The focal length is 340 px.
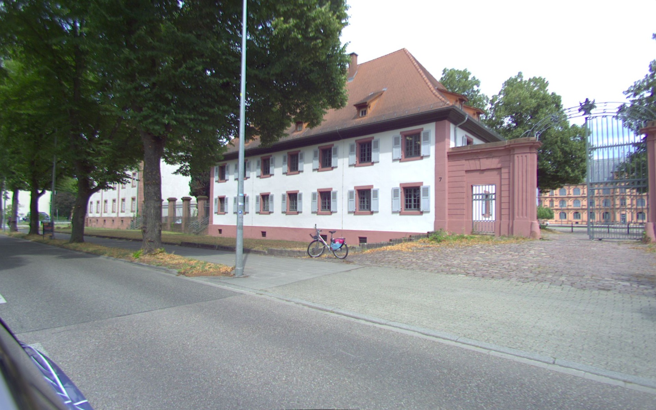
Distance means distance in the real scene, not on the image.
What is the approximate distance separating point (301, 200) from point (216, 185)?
38.1 feet

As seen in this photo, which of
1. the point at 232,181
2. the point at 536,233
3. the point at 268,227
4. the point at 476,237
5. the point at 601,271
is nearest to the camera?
the point at 601,271

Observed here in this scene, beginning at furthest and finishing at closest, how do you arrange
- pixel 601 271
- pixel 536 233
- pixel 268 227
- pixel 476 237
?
pixel 268 227 → pixel 476 237 → pixel 536 233 → pixel 601 271

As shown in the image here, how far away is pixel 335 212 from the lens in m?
22.4

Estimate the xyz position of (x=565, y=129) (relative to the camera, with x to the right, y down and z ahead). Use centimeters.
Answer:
(2102, -628, 2954)

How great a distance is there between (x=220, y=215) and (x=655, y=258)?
1143 inches

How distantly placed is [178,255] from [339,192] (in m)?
11.6

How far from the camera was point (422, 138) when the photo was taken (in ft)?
61.0

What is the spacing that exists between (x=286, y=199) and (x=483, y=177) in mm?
13925

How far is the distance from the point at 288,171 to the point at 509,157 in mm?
14964

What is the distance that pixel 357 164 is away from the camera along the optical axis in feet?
70.4

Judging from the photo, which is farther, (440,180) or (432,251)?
(440,180)

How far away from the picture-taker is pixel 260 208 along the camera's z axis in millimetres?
27722

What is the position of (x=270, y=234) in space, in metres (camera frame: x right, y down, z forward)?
(-4.14, 2.30, 26.73)

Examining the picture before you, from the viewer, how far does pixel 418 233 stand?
18.5 m

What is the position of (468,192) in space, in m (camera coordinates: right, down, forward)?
(7.37, -0.58, 17.24)

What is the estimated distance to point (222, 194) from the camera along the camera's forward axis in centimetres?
3158

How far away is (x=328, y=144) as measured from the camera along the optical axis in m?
23.2

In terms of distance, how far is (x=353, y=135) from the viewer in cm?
2170

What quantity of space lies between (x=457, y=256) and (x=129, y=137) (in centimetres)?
1803

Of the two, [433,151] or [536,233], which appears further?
[433,151]

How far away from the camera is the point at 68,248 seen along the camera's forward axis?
16.8 meters

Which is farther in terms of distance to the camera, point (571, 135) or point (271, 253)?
point (571, 135)
